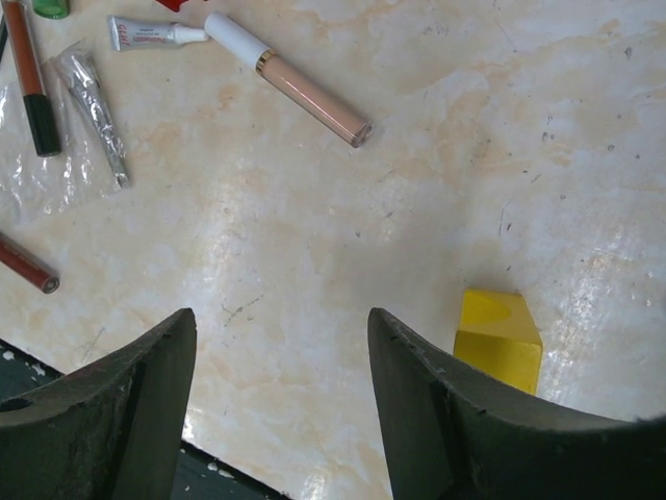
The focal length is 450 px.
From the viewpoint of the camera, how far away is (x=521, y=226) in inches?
8.13

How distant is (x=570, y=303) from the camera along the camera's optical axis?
204 mm

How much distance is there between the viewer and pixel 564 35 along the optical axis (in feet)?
0.639

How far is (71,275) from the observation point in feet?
0.953

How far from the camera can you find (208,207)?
25.3 centimetres

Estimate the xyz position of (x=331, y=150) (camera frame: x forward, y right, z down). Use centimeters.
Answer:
(22.9, -0.1, -5.0)

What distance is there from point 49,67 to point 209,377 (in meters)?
0.226

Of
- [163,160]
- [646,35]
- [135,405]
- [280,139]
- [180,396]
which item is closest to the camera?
[135,405]

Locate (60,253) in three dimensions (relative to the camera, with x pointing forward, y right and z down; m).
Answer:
(0.291, -0.186, 0.002)

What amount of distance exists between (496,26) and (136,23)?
0.631 ft

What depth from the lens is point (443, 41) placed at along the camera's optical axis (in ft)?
0.684

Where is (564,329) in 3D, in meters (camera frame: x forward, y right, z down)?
(0.205, 0.101, 0.035)

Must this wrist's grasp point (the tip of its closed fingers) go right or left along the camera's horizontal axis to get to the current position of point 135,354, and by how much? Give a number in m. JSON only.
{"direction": "left", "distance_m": 0.027}

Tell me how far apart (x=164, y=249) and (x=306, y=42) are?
0.142 metres

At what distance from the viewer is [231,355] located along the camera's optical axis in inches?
10.16

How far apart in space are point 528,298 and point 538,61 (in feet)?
0.335

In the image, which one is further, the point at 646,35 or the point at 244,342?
the point at 244,342

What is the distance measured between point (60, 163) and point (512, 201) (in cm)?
27.4

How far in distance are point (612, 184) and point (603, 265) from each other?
0.033 metres

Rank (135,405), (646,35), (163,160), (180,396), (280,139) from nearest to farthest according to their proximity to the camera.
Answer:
(135,405) < (180,396) < (646,35) < (280,139) < (163,160)

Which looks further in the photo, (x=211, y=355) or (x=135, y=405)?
(x=211, y=355)

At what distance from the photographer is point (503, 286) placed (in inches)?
8.32

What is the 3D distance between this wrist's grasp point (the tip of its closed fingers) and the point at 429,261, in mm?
97

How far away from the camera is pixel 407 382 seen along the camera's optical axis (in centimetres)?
10.2

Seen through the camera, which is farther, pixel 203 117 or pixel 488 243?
pixel 203 117

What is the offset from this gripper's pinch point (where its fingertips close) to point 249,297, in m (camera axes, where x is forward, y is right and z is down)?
(0.103, -0.030, 0.005)

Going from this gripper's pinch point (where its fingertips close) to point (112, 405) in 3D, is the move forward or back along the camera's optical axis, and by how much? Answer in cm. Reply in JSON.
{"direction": "back", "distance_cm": 7.4}
